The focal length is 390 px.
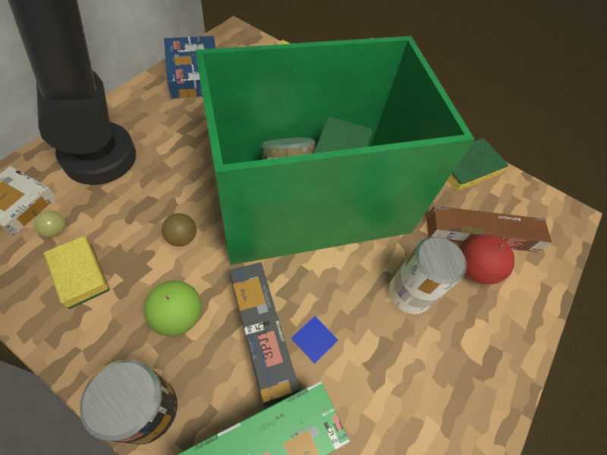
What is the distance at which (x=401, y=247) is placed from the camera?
625 mm

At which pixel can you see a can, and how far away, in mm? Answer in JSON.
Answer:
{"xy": [427, 274], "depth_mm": 469}

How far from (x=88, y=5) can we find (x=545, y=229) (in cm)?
91.2

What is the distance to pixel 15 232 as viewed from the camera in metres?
0.571

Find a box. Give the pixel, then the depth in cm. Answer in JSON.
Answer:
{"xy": [263, 334], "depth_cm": 49.3}

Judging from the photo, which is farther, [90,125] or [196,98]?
[196,98]

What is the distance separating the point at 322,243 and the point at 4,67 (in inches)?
24.94

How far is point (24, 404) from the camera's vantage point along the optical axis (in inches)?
30.59

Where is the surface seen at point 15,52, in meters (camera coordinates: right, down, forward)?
(-0.503, -0.305, 0.675)

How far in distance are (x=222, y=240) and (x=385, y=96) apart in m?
0.349

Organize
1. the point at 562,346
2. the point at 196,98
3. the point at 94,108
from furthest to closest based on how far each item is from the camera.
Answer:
the point at 562,346, the point at 196,98, the point at 94,108

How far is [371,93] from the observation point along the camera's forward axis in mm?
614

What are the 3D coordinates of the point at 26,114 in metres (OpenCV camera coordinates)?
(-0.537, -0.220, 0.751)

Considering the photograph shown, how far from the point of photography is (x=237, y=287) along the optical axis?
20.55 inches

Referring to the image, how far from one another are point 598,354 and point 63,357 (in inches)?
63.71

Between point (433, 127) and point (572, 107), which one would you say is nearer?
point (433, 127)

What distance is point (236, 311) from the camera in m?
0.545

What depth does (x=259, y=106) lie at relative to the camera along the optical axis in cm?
58.1

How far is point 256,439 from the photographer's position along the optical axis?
39.2cm
